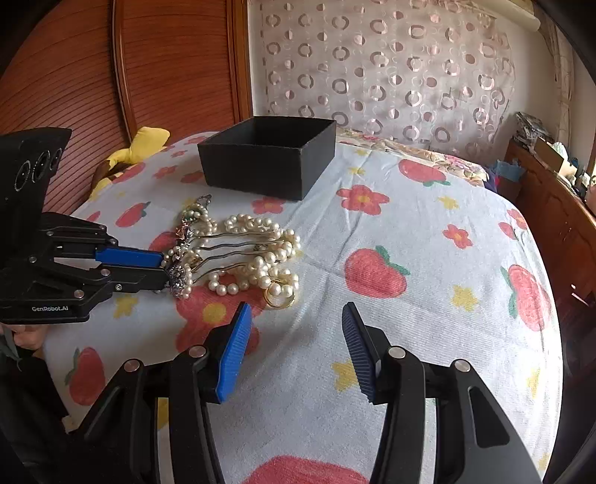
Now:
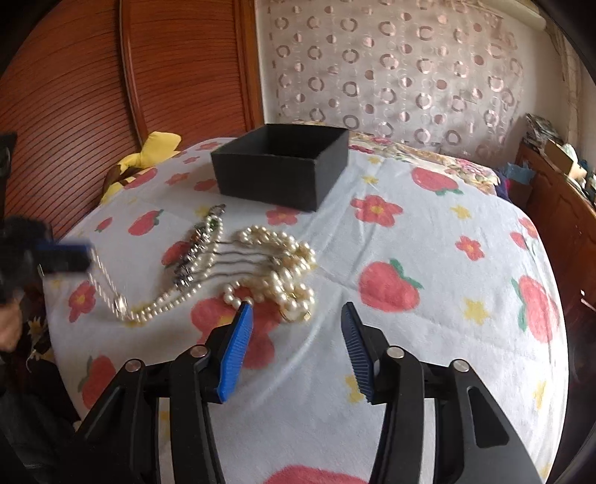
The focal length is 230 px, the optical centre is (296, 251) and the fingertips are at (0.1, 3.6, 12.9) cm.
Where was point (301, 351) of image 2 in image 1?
[286, 337]
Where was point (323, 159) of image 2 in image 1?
[309, 148]
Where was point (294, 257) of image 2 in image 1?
[279, 242]
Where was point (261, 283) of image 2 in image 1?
[246, 269]
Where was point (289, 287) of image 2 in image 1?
[274, 273]
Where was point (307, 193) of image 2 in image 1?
[292, 182]
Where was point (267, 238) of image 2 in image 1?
[252, 225]
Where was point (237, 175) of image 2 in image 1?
[224, 165]
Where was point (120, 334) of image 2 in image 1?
[106, 324]
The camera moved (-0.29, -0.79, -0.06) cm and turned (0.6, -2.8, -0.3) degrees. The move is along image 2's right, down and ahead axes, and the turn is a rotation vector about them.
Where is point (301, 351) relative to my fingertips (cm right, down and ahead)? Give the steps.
In image 1: (286, 337)
Lens distortion: too large to triangulate
Depth ≈ 13.0 cm
Right of the camera ≈ 0.3 cm
Down from the camera ≈ 6.1 cm
Offset = (right, down, depth) - fingertips = (0.3, 6.1, 13.0) - (0.1, 3.6, 12.9) = (0.2, 2.5, 0.1) cm
Between the fingers? no
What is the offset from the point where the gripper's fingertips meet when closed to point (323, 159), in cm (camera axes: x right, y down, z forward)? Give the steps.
In image 1: (309, 148)
Lens distortion: small
Corrected for the turn = (309, 148) rotated by (-0.6, 2.8, 0.3) degrees = (321, 151)
Disparity in y = 151 - 159 = -8 px, too small to triangulate
Depth ≈ 20.5 cm
Right of the camera ≈ 2.6 cm
Down from the camera ≈ -8.7 cm
Offset = (right, down, depth) - fingertips = (2.6, -8.7, 20.5) - (0.1, 3.6, 12.9) = (2.5, -12.3, 7.6) cm
Between the fingers? no
